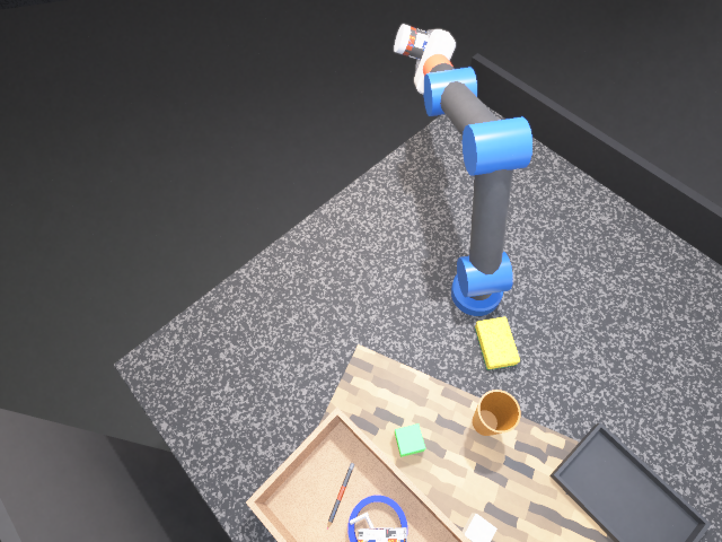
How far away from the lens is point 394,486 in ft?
2.608

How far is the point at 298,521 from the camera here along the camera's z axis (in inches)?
30.62

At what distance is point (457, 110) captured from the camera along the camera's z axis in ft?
2.530

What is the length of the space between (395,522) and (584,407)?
1.282 feet

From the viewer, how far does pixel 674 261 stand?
96.3 cm

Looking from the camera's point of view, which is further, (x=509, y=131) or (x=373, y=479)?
(x=373, y=479)

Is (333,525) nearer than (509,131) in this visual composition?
No

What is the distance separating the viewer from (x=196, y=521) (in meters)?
1.207

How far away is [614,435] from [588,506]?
0.415ft

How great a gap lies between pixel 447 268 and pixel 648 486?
1.669ft

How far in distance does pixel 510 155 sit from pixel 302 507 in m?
0.652

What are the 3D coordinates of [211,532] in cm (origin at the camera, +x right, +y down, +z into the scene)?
(-39.4, 68.9, 124.0)

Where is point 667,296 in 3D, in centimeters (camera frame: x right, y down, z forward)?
(60.6, 5.0, 93.0)

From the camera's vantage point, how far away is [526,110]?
1.086 metres

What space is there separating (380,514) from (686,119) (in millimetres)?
2381

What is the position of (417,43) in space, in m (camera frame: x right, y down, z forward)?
(0.124, -0.496, 1.025)

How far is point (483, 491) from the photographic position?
0.788 meters

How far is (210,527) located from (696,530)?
110.1 cm

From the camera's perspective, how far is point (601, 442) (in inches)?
31.95

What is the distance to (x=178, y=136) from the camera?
232.4 cm
